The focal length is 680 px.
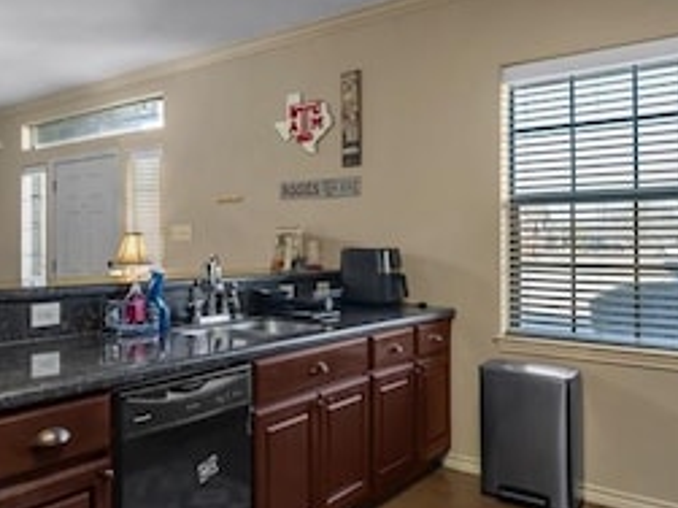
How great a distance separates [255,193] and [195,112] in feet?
2.89

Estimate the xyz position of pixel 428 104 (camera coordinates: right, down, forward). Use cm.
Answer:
(46, -87, 403)

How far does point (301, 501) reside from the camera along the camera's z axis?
9.27 feet

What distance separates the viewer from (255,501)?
2.55 m

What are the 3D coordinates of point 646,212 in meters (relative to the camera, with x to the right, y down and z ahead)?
(1.36, -0.22, 3.56)

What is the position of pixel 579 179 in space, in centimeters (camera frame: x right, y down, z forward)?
(112, -39, 369)

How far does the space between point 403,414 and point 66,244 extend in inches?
158

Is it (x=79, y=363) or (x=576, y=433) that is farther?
(x=576, y=433)

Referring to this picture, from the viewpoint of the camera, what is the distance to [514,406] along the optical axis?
359 centimetres

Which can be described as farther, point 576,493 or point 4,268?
point 4,268

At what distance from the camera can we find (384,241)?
4.24 metres

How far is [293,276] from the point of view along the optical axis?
390 cm

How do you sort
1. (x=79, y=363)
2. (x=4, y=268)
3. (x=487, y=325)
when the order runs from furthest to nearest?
1. (x=4, y=268)
2. (x=487, y=325)
3. (x=79, y=363)

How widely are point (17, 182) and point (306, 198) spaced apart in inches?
147

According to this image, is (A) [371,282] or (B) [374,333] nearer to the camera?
(B) [374,333]

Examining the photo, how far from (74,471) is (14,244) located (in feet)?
18.2

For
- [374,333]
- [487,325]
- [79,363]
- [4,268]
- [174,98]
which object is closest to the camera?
[79,363]

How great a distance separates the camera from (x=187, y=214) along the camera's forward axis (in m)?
5.22

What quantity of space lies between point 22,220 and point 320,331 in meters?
4.84

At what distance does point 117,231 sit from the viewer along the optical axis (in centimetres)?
575

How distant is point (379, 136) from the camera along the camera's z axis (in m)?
4.20

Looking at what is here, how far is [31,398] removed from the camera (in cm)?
167

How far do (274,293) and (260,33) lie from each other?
1.93 meters
